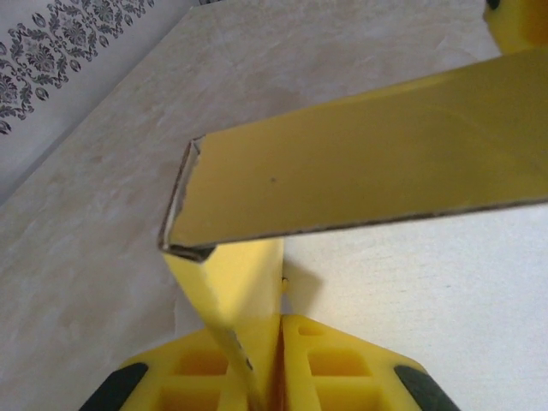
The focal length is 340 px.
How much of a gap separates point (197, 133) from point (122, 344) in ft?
0.615

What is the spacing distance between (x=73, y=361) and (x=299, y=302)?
0.562 ft

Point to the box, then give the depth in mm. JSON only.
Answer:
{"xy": [368, 163], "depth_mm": 43}

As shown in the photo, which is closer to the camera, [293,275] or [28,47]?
[293,275]

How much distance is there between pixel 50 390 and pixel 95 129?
281mm

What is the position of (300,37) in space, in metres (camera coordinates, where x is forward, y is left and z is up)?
(0.368, -0.035, 0.188)

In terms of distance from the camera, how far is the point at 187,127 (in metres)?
0.318

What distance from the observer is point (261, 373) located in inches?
2.47

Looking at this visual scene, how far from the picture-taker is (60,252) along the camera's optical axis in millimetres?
257

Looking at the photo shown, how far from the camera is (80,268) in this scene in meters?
0.239

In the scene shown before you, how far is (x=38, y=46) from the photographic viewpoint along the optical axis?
37.8cm

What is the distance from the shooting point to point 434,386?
0.189 ft

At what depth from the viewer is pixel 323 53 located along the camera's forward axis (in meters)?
0.330

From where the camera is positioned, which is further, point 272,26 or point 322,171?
point 272,26

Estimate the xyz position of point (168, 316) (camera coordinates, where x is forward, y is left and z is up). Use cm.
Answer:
(19.1, 5.7, -6.1)

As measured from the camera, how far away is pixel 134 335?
0.623 feet

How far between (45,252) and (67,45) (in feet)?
0.925

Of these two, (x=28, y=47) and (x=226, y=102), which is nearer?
(x=226, y=102)
